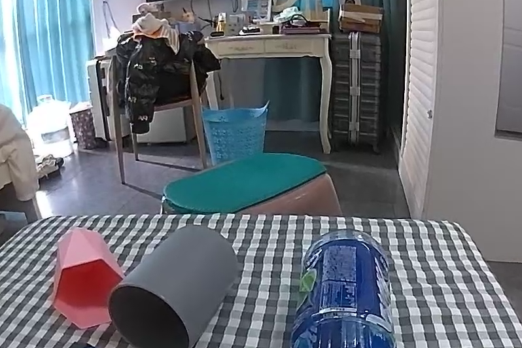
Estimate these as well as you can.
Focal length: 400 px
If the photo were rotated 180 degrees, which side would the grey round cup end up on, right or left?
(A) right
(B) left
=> (A) right
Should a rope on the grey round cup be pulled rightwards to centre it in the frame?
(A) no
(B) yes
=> (B) yes
